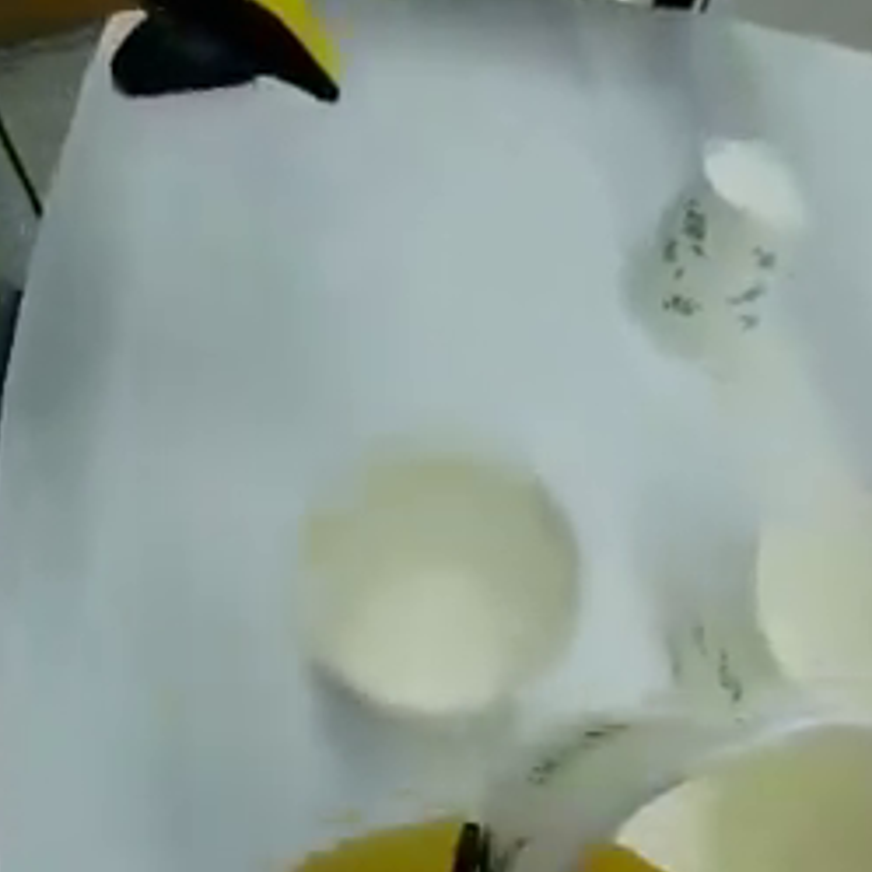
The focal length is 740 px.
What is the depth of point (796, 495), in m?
0.309
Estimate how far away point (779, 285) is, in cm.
36.8
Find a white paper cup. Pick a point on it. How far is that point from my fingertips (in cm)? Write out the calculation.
Where the fingertips would meet: pixel (539, 757), depth ≈ 12.8 cm
White paper cup: pixel (446, 562), depth ≈ 17.3 cm
Ahead = object depth - fingertip depth = 17.3 - 12.8 = 4.5 cm
Right of the fingertips ≈ -1.9 cm
Down from the fingertips ≈ -3.1 cm
Total distance = √(ahead² + right² + down²) = √(4.5² + (-1.9)² + (-3.1)²) = 5.8 cm
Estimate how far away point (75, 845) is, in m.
0.200
